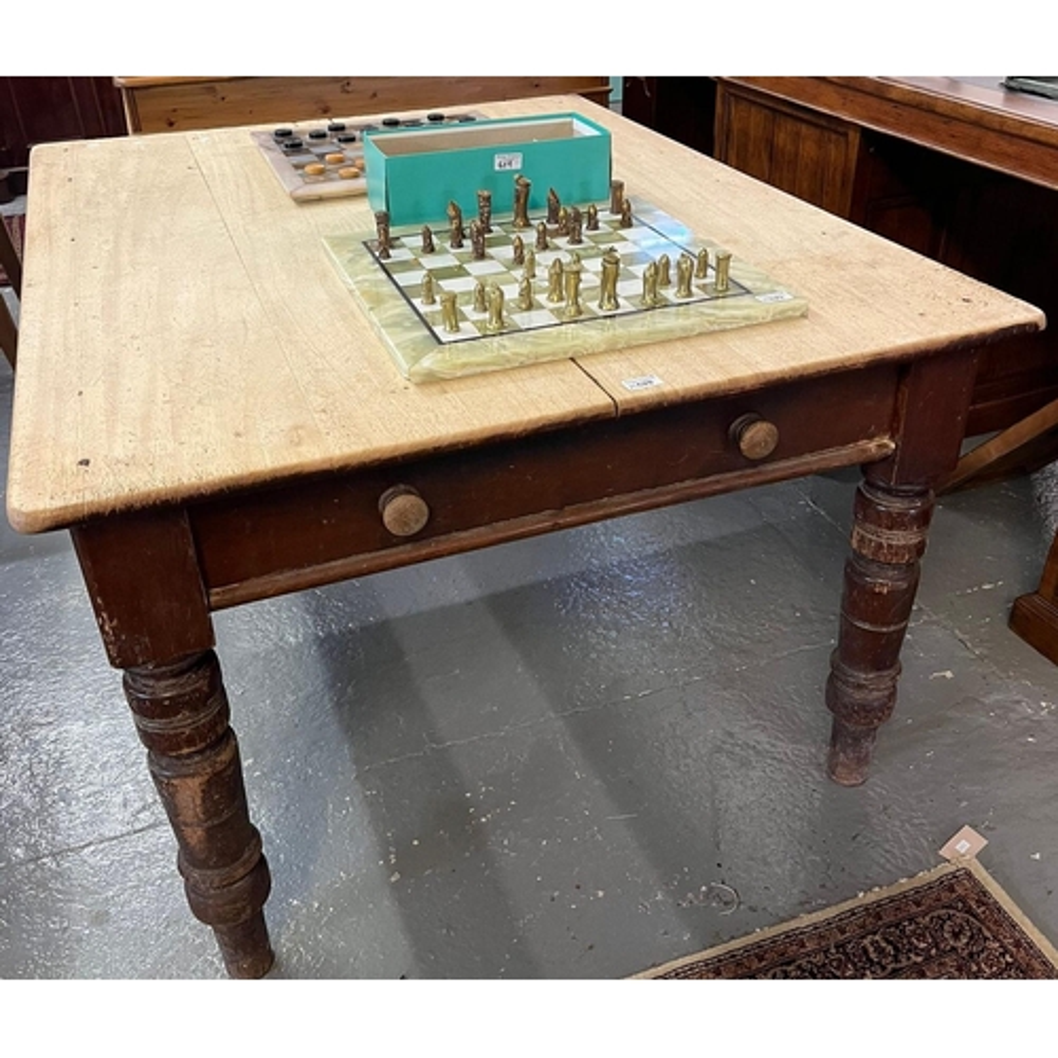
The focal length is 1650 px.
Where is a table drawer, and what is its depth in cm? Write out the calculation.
Pixel: (532, 481)
Endpoints: (202, 557), (894, 405)
Span in pixels = √((894 - 202)² + (557 - 405)²) = 708 px
True span ≈ 80.7 cm
Depth = focal length · true span / span in pixels = 1650 · 80.7 / 708 = 188.1 cm
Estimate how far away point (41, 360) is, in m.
1.92
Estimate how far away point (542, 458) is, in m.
1.87
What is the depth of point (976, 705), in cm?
257.6
